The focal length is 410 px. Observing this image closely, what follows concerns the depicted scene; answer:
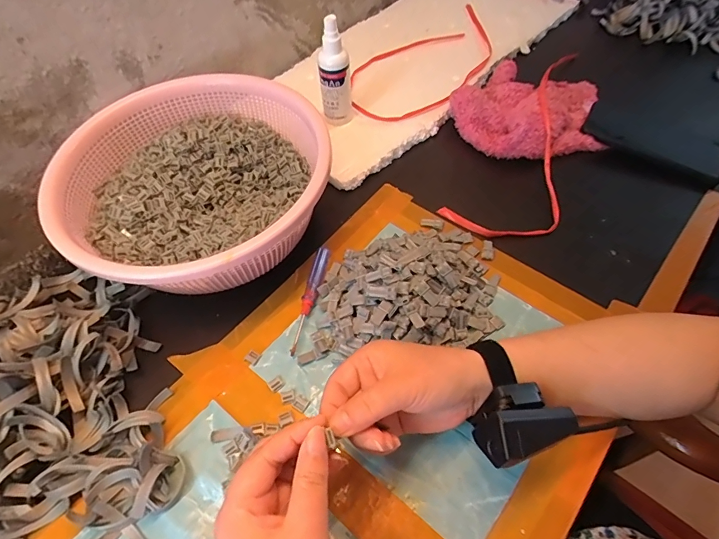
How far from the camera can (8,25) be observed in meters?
0.368

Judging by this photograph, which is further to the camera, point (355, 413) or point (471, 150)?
point (471, 150)

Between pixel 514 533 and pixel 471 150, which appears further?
pixel 471 150

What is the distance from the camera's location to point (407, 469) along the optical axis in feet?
1.123

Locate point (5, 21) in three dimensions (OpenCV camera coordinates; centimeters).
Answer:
(-31.2, -21.8, 36.5)

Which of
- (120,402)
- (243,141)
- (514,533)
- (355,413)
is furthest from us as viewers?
(243,141)

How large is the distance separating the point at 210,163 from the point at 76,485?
0.336 meters

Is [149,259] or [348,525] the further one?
[149,259]

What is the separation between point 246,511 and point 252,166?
36.7 centimetres

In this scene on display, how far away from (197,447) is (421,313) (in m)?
0.227

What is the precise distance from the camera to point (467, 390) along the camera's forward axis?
0.967ft

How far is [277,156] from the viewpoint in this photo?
488mm

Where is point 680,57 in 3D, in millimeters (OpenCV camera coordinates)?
(458, -303, 590)

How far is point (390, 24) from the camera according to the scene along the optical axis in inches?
25.85

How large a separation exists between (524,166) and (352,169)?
20.9cm

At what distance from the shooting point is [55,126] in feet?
1.430

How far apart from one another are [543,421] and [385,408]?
107 mm

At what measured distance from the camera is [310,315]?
423 mm

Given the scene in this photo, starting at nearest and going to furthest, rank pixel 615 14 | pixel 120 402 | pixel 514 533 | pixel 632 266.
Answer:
pixel 514 533 < pixel 120 402 < pixel 632 266 < pixel 615 14

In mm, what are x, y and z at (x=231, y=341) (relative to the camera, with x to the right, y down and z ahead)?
(-128, 72, 412)

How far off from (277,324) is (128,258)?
0.503 feet

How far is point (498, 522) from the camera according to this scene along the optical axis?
318 mm

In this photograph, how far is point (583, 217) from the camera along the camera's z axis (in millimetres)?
463
